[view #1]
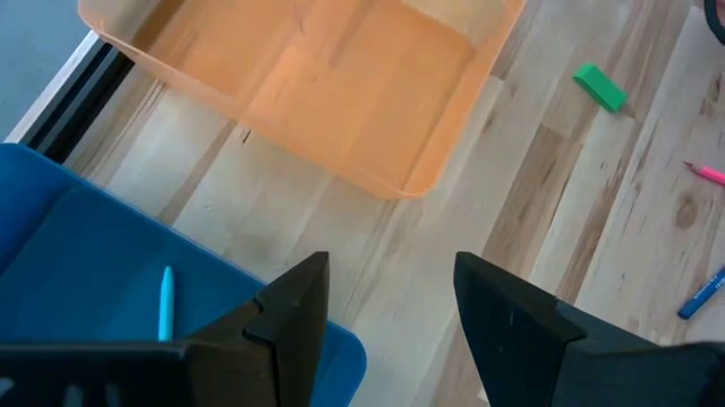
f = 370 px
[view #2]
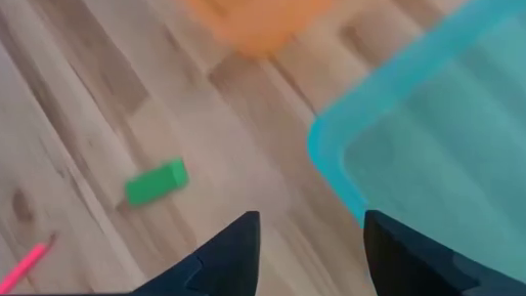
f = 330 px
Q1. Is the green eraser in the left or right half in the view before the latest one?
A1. Right.

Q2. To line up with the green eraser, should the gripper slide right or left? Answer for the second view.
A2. Left.

